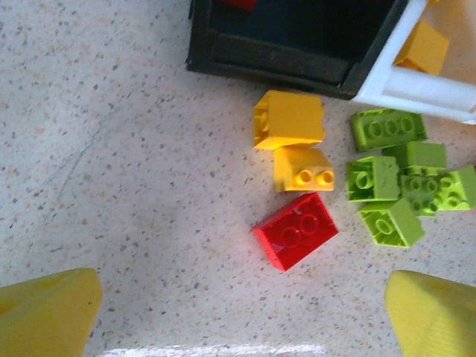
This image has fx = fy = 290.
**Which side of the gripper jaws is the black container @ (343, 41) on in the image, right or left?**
Right.

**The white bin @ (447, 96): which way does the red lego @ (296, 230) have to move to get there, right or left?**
Right.

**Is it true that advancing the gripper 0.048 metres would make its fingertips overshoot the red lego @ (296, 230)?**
Nope.

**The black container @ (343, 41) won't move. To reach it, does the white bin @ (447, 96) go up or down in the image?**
Up.

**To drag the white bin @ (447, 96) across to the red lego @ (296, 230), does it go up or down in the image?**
Down.

